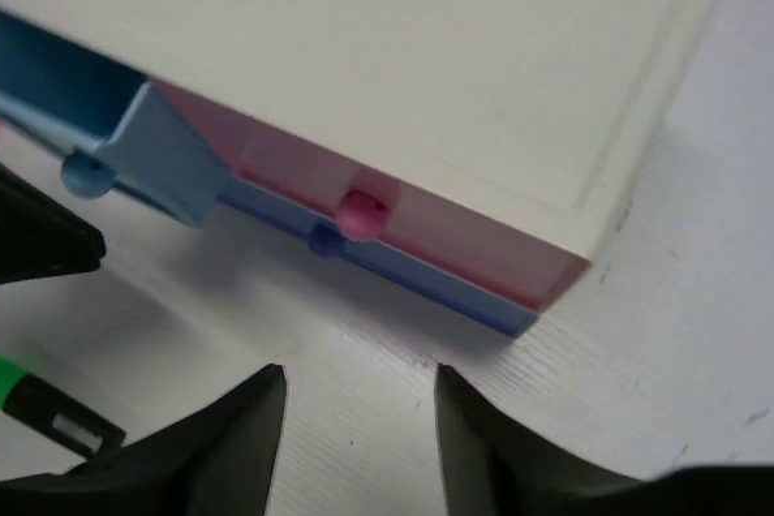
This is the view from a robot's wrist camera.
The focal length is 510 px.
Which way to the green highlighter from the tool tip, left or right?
left
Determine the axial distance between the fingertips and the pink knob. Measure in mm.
61
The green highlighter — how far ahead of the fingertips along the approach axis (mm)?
69
